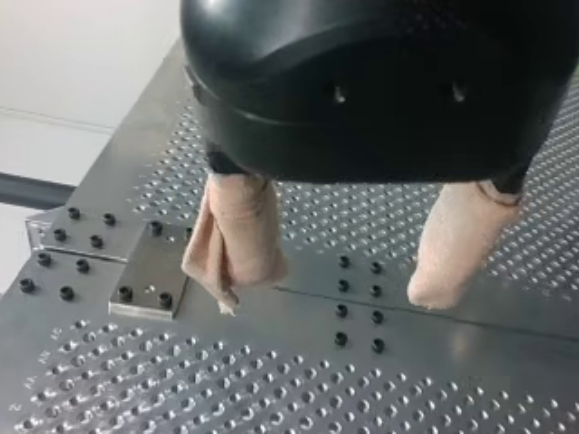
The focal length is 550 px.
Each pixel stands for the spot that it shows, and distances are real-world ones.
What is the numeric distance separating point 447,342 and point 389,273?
0.08 m

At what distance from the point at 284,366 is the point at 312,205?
0.20 metres

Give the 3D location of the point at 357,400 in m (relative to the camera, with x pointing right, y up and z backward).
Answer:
(0.049, -0.132, -0.388)

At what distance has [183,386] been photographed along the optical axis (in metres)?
0.38

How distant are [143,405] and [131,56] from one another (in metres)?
1.44

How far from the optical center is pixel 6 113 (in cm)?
181.7

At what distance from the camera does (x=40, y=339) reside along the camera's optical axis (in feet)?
1.29

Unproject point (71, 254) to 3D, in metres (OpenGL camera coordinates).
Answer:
(-0.178, -0.031, -0.461)

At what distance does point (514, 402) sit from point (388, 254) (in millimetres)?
173

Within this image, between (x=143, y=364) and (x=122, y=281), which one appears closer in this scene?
(x=143, y=364)

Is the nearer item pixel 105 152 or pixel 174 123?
pixel 105 152

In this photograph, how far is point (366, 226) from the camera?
21.57 inches

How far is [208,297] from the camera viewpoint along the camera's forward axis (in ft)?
1.46

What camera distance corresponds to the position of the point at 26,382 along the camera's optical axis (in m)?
0.37

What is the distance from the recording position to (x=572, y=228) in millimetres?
599

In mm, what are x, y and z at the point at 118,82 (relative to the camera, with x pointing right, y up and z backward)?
(-508, 401, -1691)

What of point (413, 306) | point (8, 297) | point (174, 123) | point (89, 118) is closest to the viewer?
point (8, 297)

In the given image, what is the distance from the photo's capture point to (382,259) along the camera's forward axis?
0.51m

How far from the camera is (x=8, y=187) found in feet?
1.84

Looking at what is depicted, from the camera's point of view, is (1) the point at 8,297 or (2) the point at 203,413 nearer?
(2) the point at 203,413

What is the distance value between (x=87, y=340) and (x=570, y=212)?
53.0 centimetres

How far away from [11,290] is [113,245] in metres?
0.08

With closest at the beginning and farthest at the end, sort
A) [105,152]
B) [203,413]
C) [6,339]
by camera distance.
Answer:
1. [203,413]
2. [6,339]
3. [105,152]
